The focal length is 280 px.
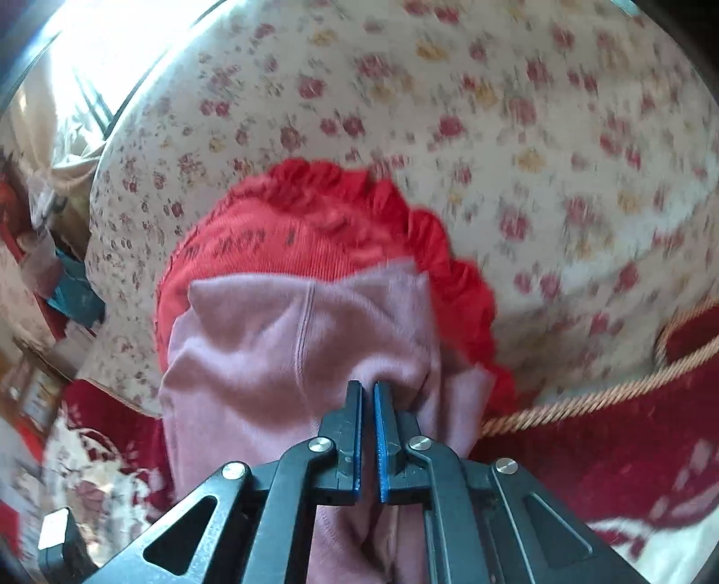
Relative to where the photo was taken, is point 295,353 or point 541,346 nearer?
point 295,353

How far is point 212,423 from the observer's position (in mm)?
151

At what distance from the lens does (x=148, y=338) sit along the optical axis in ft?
1.445

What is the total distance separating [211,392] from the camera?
0.512 feet

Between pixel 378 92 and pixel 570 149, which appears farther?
pixel 378 92

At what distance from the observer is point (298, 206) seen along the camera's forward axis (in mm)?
189

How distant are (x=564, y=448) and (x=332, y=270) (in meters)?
0.200

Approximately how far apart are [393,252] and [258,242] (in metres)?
0.096

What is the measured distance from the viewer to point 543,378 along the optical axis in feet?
0.716

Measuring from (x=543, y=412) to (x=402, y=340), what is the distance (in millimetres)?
116

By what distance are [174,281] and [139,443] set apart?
362mm

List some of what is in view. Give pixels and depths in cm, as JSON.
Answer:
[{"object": "red cushion", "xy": [287, 242], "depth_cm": 18.1}, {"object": "pink cloth", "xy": [252, 351], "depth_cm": 15.0}]

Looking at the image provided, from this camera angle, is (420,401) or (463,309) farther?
(463,309)

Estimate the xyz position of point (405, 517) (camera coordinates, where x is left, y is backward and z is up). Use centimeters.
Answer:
(-2.2, -11.1, -9.9)

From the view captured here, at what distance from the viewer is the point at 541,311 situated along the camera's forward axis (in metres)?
0.198

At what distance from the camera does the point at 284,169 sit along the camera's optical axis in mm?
229

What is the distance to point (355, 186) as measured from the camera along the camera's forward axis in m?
0.215

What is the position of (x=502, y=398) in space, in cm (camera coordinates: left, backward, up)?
(-10.7, -18.6, -6.1)
